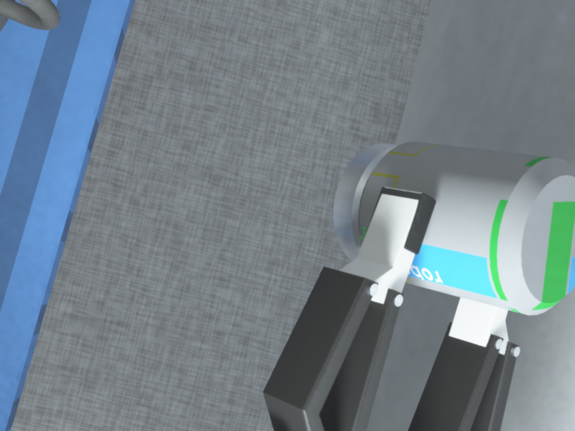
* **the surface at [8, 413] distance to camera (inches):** 19.8
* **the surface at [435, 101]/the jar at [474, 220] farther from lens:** surface at [435, 101]
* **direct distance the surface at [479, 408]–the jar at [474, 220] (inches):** 4.2
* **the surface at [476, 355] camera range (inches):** 15.2
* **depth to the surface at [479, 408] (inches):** 15.7
